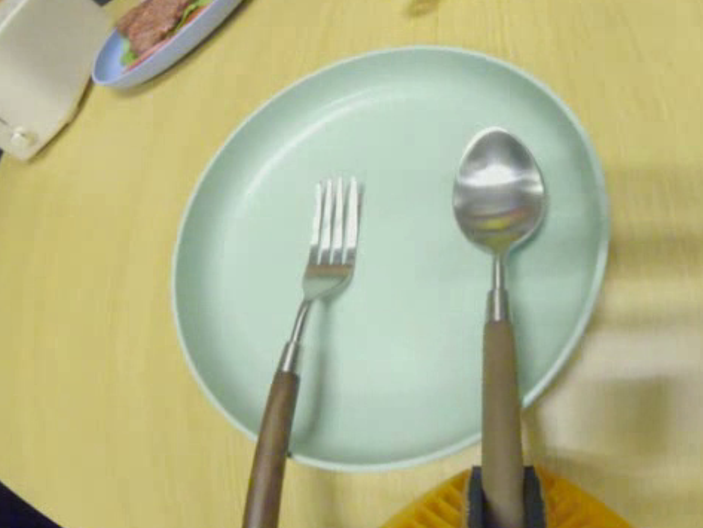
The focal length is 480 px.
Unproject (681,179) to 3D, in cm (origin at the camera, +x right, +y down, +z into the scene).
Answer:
(13.8, -4.4, 16.7)

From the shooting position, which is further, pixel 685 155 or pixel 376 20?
pixel 376 20

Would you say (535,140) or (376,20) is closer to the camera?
(535,140)

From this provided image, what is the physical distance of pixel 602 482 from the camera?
0.473 ft

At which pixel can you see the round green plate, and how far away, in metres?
[391,164], 0.224 metres

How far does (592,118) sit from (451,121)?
6.8 cm

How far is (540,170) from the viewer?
0.185 m

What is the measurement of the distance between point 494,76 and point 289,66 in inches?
6.38

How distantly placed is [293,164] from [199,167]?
0.089 m

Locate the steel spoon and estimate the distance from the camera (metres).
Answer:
[498, 283], 0.170 metres

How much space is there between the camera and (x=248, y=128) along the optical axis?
245 millimetres

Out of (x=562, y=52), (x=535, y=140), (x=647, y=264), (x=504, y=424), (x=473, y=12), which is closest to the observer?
(x=504, y=424)

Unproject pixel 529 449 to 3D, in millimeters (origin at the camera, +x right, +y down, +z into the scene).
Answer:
(63, 83, 161)

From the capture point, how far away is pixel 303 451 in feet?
0.569

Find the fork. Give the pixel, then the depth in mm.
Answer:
[297,357], 188 mm

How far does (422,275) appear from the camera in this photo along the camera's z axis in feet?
0.653

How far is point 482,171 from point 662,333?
10.7 centimetres

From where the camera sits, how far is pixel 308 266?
22.2 centimetres

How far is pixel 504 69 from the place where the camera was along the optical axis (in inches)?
7.47

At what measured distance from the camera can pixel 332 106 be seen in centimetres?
24.6
